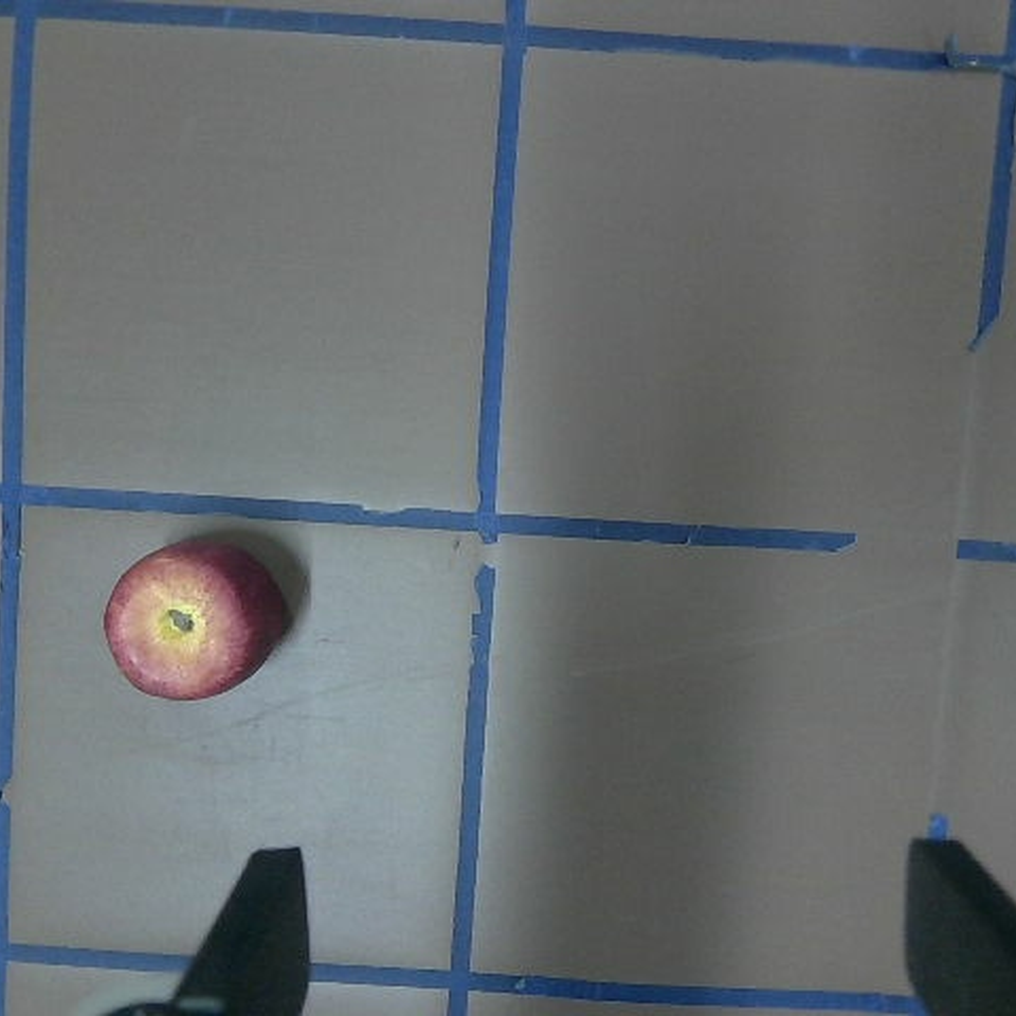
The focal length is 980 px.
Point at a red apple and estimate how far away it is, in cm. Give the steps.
Position in the image: (195, 614)
Edges: (115, 659), (272, 580)
Size in pixels = √((272 − 115)² + (659 − 580)²) = 176 px
True size ≈ 7.7 cm
Depth = focal length × true size / size in pixels = 980 × 7.7 / 176 = 42.9 cm
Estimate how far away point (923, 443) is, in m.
0.489
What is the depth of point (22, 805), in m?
0.504
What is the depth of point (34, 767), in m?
0.503
